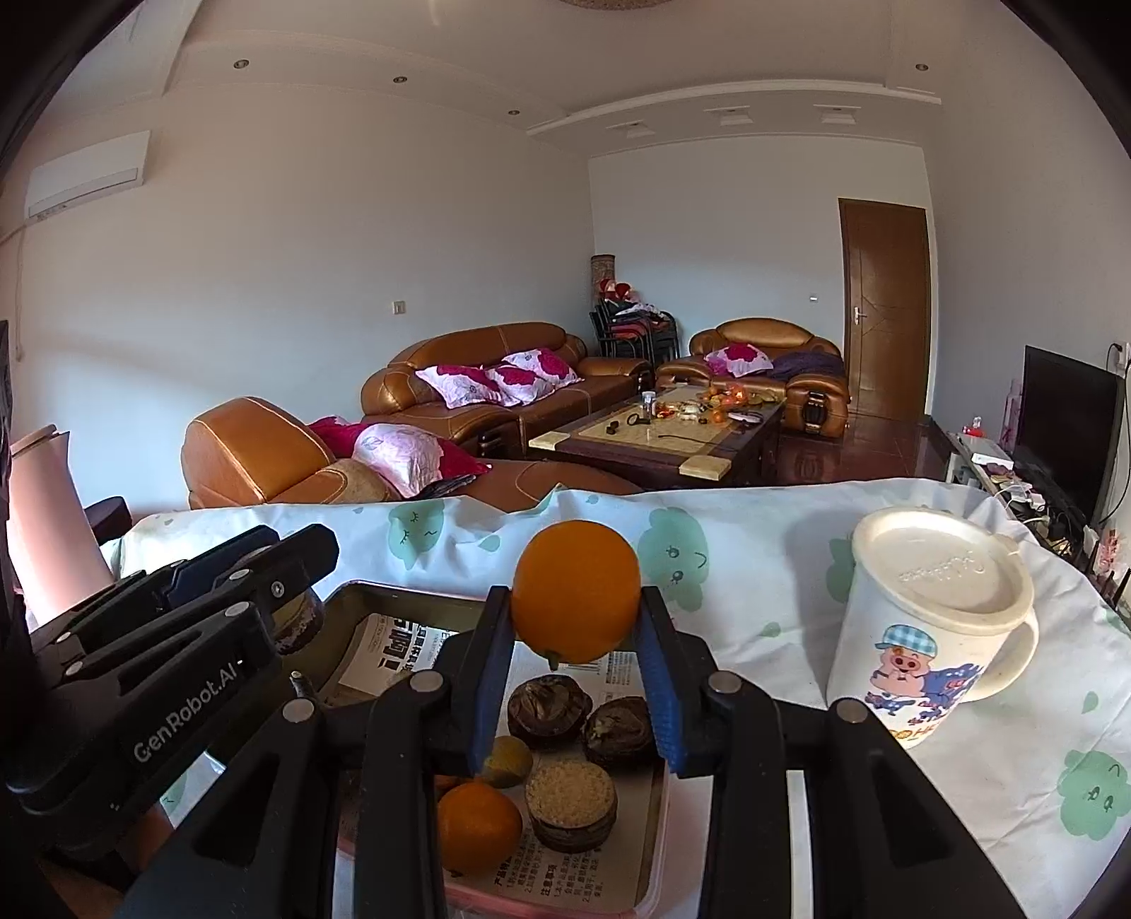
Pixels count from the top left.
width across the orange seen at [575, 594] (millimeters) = 33
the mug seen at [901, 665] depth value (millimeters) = 126
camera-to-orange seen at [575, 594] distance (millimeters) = 106
